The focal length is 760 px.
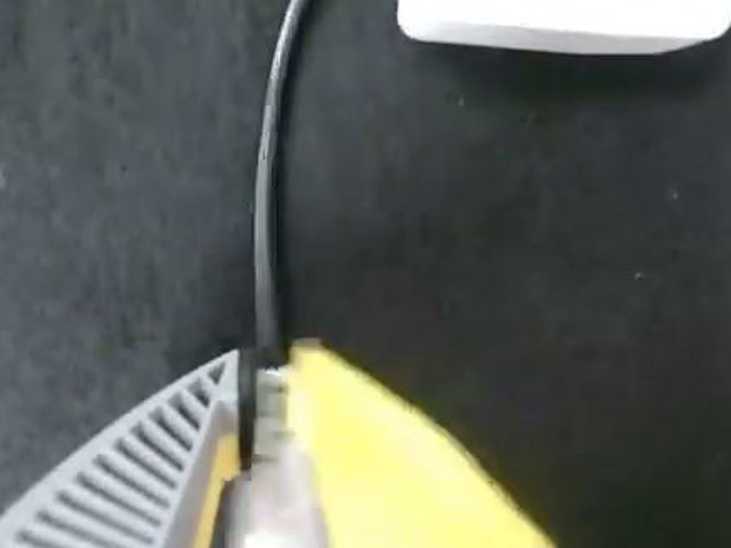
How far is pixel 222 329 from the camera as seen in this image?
13.6 cm

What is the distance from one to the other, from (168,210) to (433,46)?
0.06 m

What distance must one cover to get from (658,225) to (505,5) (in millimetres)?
52

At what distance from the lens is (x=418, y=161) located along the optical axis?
0.14 metres

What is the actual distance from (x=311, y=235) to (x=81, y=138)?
44 mm

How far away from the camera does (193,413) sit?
11.4cm

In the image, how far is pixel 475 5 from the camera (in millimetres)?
122

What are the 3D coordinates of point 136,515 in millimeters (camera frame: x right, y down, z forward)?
(-28, 30, 92)

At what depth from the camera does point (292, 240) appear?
13.6 centimetres

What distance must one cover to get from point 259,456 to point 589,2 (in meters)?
0.09

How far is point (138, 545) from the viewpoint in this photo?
88 millimetres

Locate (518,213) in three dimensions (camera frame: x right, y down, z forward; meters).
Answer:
(0.028, -0.011, 0.143)

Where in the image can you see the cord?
(269, 166)

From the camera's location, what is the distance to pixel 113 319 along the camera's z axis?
0.434ft

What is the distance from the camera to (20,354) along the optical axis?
130 mm
